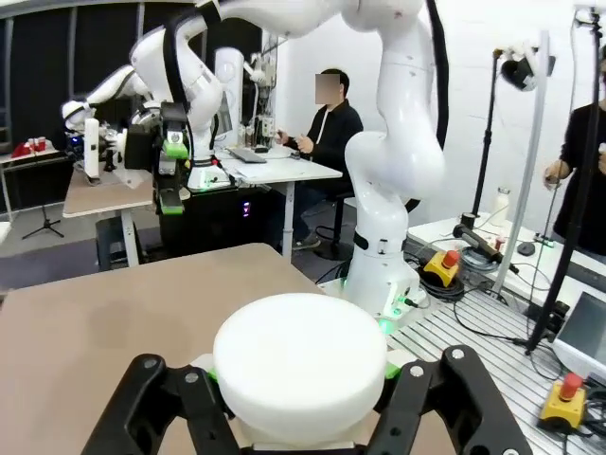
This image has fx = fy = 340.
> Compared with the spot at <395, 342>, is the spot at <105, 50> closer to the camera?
no
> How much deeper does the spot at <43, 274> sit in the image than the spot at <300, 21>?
158 cm
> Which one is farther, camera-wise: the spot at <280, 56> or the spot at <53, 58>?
the spot at <280, 56>
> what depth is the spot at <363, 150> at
67 cm
